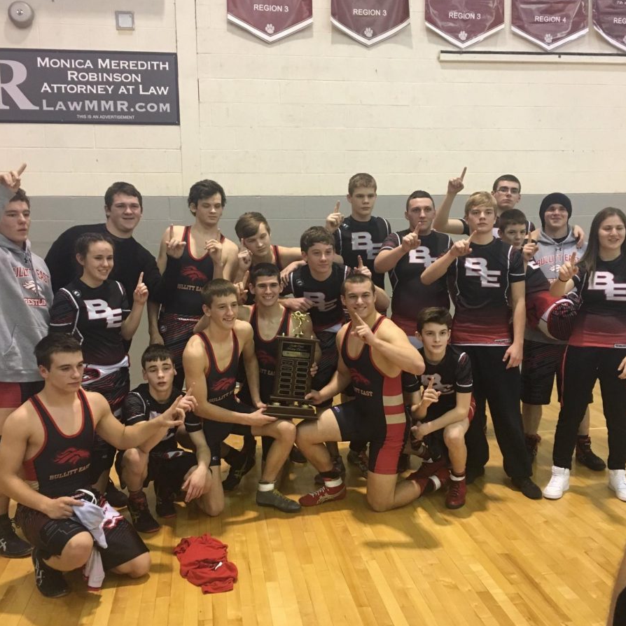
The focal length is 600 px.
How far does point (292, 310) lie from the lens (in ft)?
12.4

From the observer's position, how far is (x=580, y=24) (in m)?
5.86

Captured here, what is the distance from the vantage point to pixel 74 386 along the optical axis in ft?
9.20

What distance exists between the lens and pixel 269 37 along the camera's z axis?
5.46 meters

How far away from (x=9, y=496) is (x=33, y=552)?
304 mm

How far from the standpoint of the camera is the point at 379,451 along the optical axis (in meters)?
3.55

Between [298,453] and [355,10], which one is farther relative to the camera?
[355,10]

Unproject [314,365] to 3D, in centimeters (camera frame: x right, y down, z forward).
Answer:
(1, 32, 373)

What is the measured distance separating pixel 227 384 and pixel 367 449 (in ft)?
3.97

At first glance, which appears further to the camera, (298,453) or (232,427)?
(298,453)

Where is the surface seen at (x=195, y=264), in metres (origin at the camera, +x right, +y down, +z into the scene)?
(-0.76, -0.32, 3.90)

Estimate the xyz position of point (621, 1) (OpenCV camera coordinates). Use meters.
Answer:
(3.01, -3.05, 5.86)

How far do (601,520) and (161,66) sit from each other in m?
4.91

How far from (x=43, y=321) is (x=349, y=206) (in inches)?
135

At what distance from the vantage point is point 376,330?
3.47 m

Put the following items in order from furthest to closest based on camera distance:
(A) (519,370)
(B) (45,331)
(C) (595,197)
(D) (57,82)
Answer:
(C) (595,197) > (D) (57,82) > (A) (519,370) > (B) (45,331)

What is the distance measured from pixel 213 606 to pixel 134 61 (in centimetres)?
454

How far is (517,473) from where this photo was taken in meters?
3.78

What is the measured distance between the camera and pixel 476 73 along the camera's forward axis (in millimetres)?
5816

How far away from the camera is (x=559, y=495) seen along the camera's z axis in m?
3.67

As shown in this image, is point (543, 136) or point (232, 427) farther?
point (543, 136)

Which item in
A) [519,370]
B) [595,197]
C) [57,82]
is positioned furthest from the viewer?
[595,197]

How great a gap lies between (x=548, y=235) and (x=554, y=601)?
248cm
